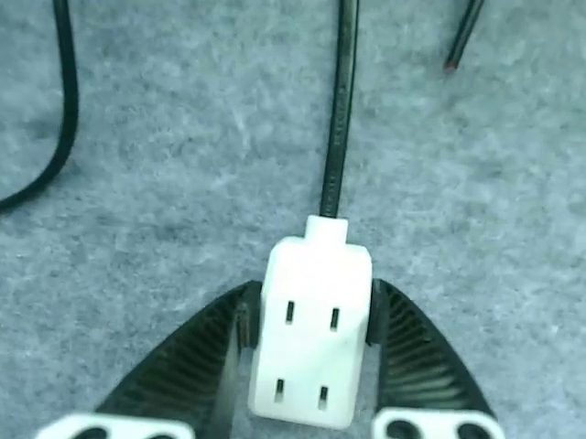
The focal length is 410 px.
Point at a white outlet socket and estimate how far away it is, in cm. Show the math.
Pixel: (310, 367)
Edges: (261, 313), (366, 327)
Size in the image = sqrt((366 - 261)**2 + (327 - 313)**2) = 106 px
Actual size ~ 3.0 cm
Distance = focal length * actual size / size in the image = 410 * 3.0 / 106 = 11.6 cm
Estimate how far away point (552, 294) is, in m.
0.123
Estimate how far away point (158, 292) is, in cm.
13.3
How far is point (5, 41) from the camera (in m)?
0.125
